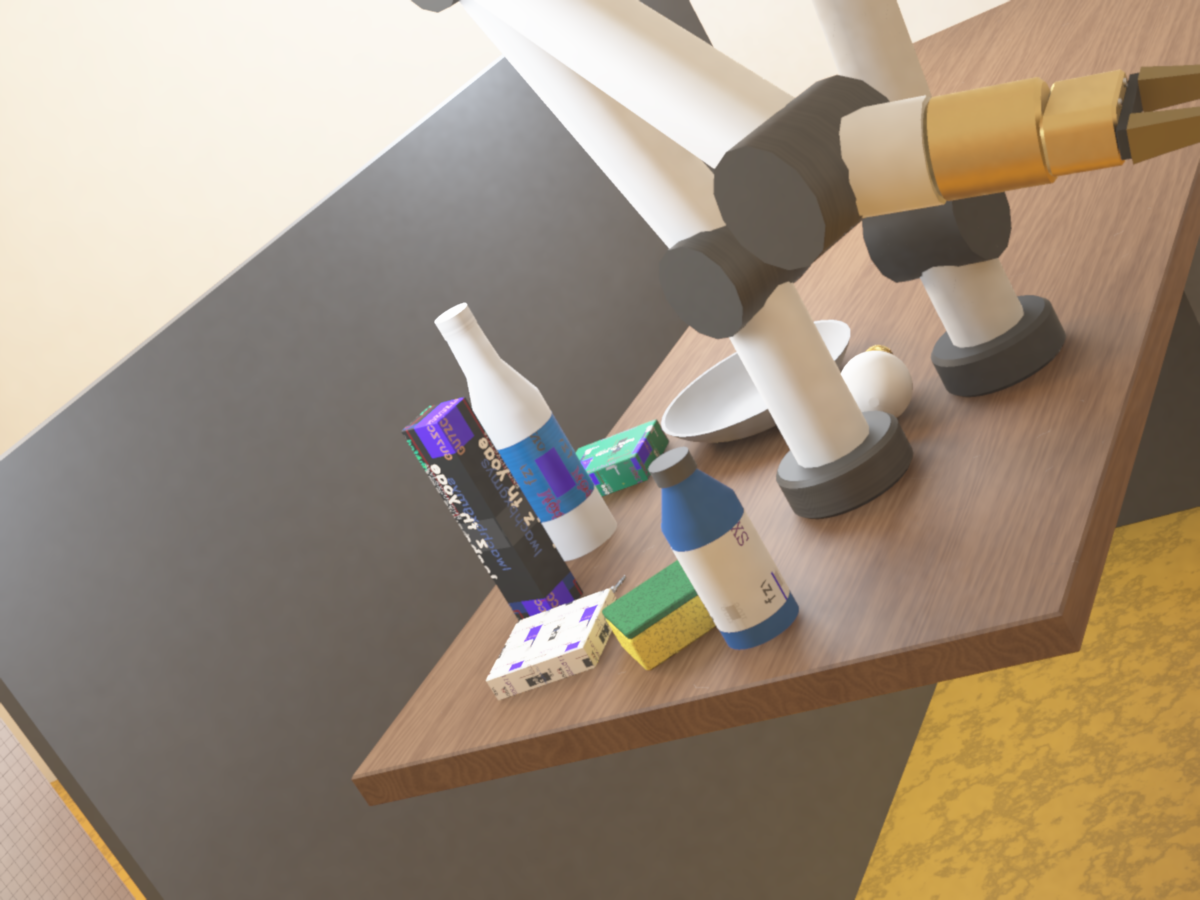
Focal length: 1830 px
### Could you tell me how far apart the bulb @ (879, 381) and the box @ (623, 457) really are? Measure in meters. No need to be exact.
0.3 m

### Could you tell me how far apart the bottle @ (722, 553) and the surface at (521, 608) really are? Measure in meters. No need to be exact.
0.3 m

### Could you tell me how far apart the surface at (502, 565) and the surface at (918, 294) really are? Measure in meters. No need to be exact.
0.5 m

